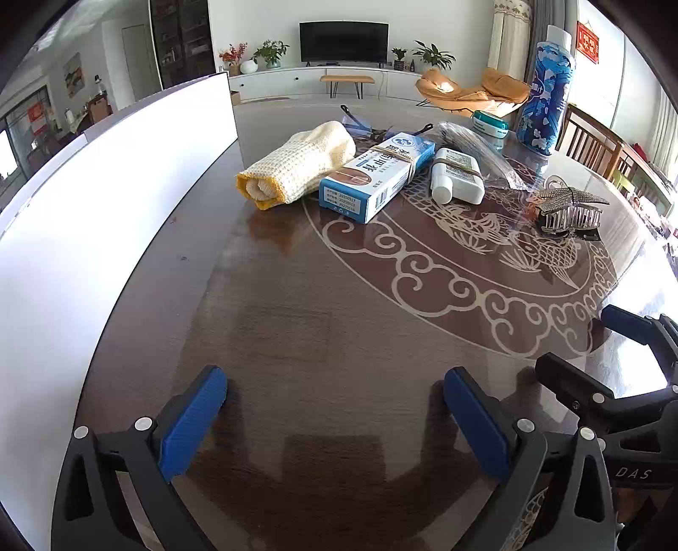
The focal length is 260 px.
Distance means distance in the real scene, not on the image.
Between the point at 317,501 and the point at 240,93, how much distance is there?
10.504 ft

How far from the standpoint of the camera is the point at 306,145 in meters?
0.174

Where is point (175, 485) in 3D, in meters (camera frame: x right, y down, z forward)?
(-0.073, 0.089, 0.081)

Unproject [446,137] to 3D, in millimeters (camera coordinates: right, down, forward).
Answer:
(147, -202, 269)

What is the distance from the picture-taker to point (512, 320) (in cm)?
13.1

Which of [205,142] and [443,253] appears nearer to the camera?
[443,253]

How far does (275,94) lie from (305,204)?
286.1cm

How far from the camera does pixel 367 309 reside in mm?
137

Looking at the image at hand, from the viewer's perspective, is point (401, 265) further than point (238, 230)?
No

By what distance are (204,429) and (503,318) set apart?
0.538ft

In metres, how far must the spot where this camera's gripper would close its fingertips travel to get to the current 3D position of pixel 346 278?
0.048

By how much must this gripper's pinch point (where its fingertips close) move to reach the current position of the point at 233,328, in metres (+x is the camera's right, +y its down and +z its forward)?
(-0.052, -0.017, 0.000)

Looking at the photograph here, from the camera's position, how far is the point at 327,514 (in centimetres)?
7.9

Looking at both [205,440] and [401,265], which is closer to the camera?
[205,440]

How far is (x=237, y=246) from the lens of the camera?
0.166m

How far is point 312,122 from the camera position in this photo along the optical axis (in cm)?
32.0

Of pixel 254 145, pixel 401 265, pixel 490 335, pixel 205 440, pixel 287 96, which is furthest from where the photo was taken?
pixel 287 96

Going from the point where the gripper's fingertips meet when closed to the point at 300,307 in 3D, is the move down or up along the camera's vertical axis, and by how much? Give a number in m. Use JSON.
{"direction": "up", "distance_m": 0.028}

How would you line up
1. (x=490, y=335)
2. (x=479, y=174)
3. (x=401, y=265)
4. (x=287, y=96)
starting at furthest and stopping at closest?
1. (x=287, y=96)
2. (x=479, y=174)
3. (x=401, y=265)
4. (x=490, y=335)

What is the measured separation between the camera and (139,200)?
5.95 inches

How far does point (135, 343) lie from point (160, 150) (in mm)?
157

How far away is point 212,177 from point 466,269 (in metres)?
0.245

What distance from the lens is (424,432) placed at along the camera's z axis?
9.9cm

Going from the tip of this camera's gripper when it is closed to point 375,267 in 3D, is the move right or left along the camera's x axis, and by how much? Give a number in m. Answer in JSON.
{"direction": "right", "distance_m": 0.026}

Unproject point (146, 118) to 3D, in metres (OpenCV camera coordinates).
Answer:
(-0.145, -0.137, 0.129)

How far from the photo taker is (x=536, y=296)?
0.461 ft

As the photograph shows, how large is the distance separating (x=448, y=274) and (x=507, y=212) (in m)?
0.120
